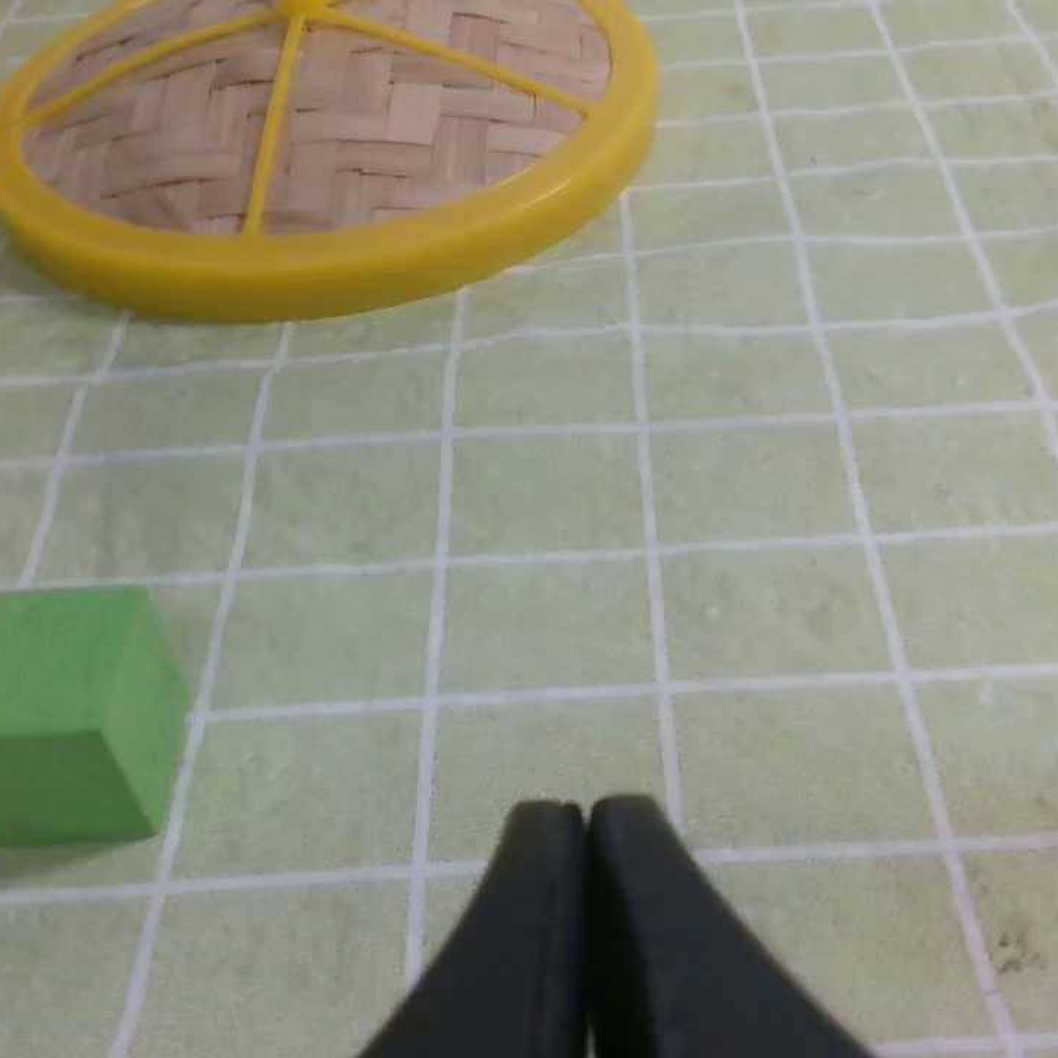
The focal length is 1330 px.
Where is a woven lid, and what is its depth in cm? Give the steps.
Location: (437, 90)
Endpoints: (28, 117), (579, 117)
Apparent span = 579 - 28 = 551 px
Actual span ≈ 17.9 cm
Distance from the camera = focal length * actual span / apparent span = 1330 * 17.9 / 551 = 43.2 cm
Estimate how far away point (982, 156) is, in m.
0.408
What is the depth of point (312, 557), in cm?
31.0
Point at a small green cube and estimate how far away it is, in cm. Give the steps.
Location: (52, 725)
Endpoints: (52, 591), (52, 844)
Apparent span = 844 - 591 = 253 px
Actual span ≈ 4.9 cm
Distance from the camera = focal length * actual span / apparent span = 1330 * 4.9 / 253 = 25.8 cm
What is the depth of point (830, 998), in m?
0.224
